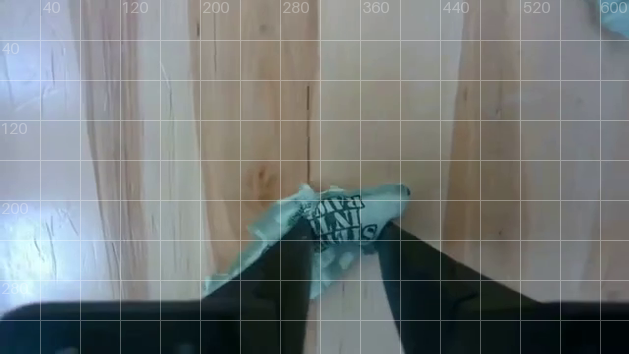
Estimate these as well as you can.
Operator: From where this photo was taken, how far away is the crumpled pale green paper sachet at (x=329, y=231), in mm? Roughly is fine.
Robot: about 101 mm
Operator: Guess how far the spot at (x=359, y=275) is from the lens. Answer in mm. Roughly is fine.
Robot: about 115 mm
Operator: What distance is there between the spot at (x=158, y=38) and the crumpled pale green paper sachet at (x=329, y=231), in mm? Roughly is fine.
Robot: about 86 mm
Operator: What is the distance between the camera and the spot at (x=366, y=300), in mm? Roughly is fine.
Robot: about 117 mm
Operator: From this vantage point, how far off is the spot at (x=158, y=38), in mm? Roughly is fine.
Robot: about 106 mm
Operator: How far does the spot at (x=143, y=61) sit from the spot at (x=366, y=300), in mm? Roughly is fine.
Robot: about 115 mm
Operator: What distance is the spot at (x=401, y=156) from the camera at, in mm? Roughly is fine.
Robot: about 104 mm
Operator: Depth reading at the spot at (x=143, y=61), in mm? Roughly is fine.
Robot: about 108 mm
